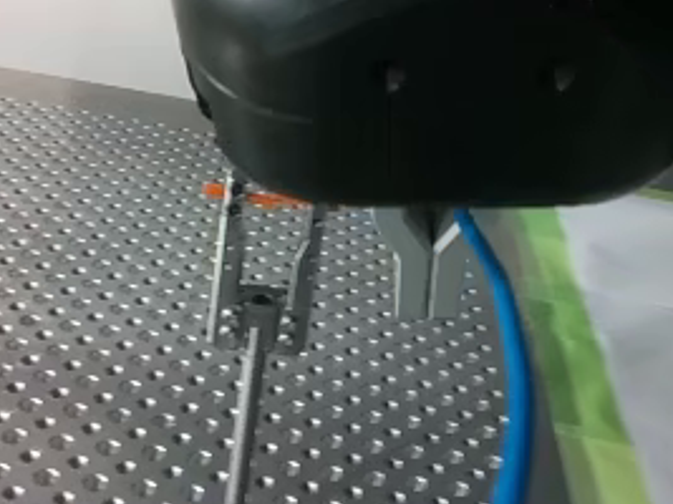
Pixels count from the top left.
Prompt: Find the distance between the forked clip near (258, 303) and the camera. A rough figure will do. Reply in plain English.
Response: Seen from the camera, the forked clip near (258, 303) lies at a depth of 25 centimetres.

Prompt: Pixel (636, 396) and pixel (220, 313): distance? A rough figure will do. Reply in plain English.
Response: A straight line from pixel (636, 396) to pixel (220, 313) would be 29 centimetres long.

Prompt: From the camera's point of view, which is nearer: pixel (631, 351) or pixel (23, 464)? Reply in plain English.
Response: Weighing pixel (631, 351) against pixel (23, 464) for camera distance, the nearer is pixel (23, 464).

